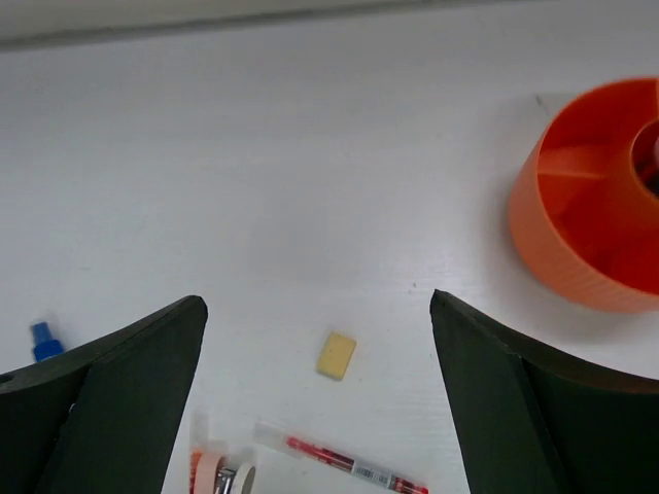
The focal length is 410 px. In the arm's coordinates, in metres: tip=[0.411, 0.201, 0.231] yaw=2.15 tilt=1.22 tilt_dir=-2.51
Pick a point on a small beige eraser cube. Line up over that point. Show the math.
Small beige eraser cube: at (340, 347)
Spot straight below the gripper: (366, 352)
Offset right in the image ≈ -0.020 m
Offset up in the image ≈ 0.005 m
Image right, in the arm's axes = (cos(yaw), sin(yaw)) = (cos(2.15), sin(2.15)) = (-0.547, 0.837)
Image up, in the arm's axes = (-sin(yaw), cos(yaw)) = (-0.837, -0.547)
Move = offset right × image right + offset up × image up = -0.020 × (-0.547, 0.837) + 0.005 × (-0.837, -0.547) = (0.007, -0.019) m
New position = tip + move = (0.411, 0.201) + (0.007, -0.019) = (0.418, 0.182) m
Length of the move = √(0.007² + (-0.019)²) = 0.02025 m
Lined up to begin with (within 0.02 m)? 0.02025 ≥ 0.02, so no
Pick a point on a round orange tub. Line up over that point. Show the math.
Round orange tub: at (584, 198)
Spot straight below the gripper: (366, 352)
Offset right in the image ≈ 0.158 m
Offset up in the image ≈ 0.089 m
Image right, in the arm's axes = (cos(yaw), sin(yaw)) = (cos(2.15), sin(2.15)) = (-0.547, 0.837)
Image up, in the arm's axes = (-sin(yaw), cos(yaw)) = (-0.837, -0.547)
Move = offset right × image right + offset up × image up = 0.158 × (-0.547, 0.837) + 0.089 × (-0.837, -0.547) = (-0.161, 0.084) m
New position = tip + move = (0.411, 0.201) + (-0.161, 0.084) = (0.250, 0.285) m
Length of the move = √((-0.161)² + 0.084²) = 0.182 m
Lined up to begin with (within 0.02 m)? 0.182 ≥ 0.02, so no
